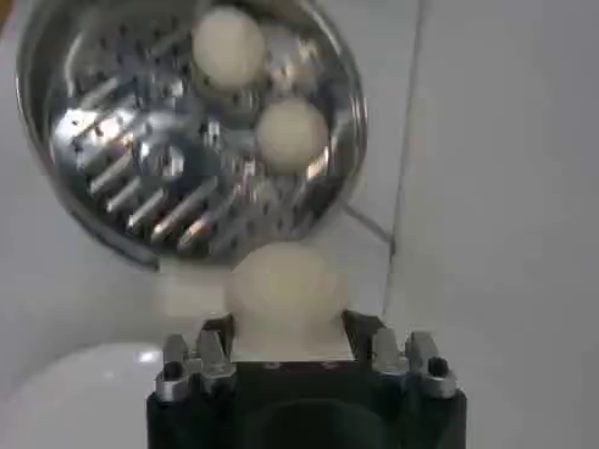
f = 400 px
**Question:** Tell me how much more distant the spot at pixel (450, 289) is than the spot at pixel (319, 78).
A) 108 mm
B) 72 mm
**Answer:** B)

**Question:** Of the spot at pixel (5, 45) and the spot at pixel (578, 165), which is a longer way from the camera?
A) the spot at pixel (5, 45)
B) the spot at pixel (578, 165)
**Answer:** A)

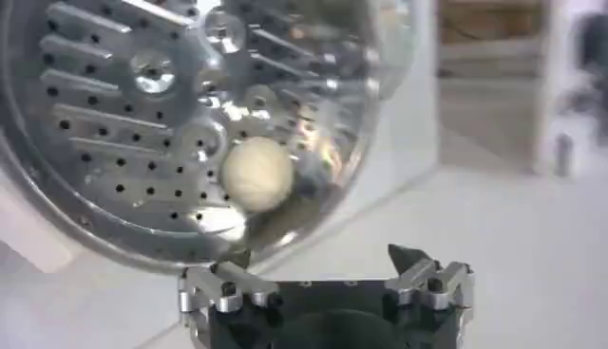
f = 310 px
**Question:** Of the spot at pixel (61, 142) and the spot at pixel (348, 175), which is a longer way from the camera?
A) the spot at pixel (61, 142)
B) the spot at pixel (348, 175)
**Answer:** B)

